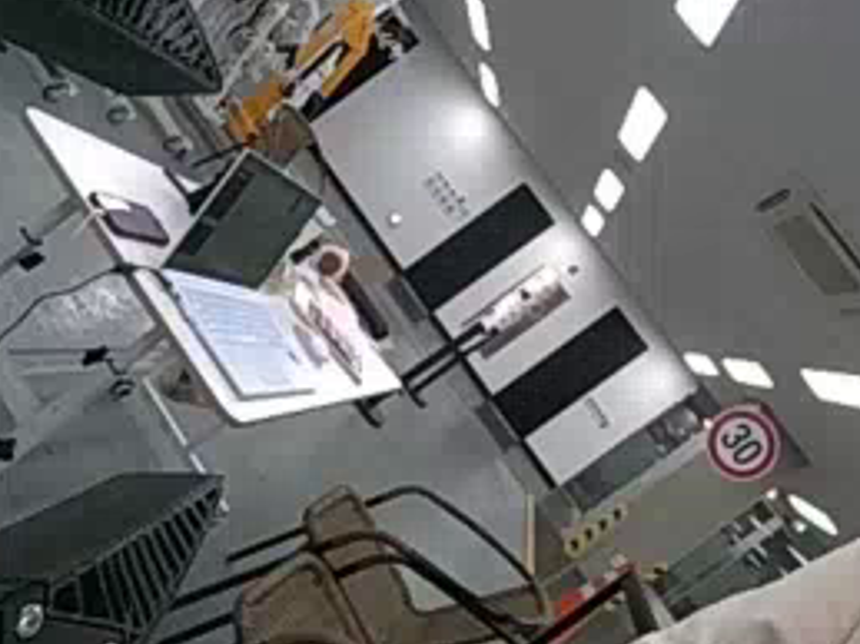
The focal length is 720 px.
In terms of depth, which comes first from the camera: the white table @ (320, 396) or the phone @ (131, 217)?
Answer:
The phone.
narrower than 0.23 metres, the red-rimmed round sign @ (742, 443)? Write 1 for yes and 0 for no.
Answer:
0
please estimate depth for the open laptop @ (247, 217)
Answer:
Approx. 1.23 metres.
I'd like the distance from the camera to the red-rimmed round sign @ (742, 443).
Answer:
Approx. 4.58 metres.
